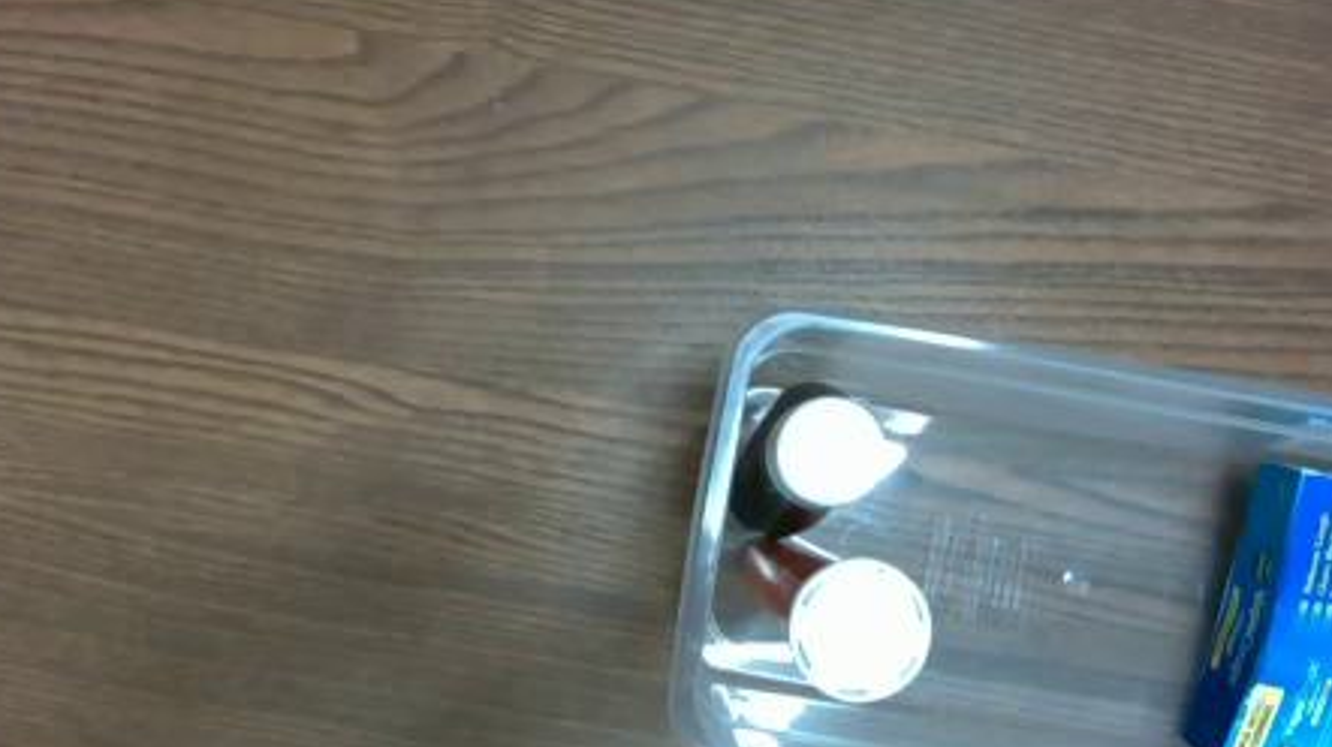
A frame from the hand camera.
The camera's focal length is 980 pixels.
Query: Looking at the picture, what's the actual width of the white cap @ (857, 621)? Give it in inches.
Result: Maybe 1.3in.
